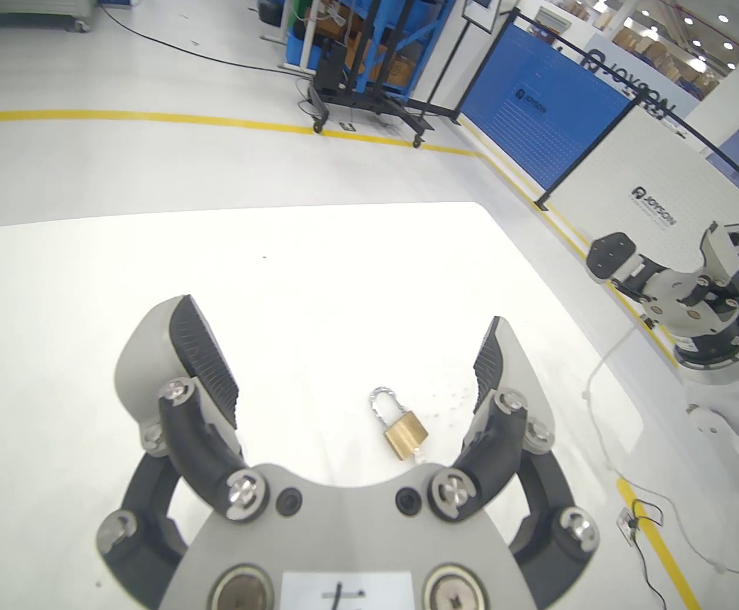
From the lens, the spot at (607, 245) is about 0.3 m away.
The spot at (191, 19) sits 2.3 m from the camera.
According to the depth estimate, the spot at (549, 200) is 2.7 m from the camera.
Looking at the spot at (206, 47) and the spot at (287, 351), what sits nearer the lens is the spot at (287, 351).
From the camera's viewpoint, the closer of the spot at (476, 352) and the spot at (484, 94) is the spot at (476, 352).
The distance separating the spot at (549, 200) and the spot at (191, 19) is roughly 3.7 m.
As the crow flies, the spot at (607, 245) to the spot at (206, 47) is 3.2 m.
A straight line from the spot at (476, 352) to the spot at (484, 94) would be 3.3 m long.
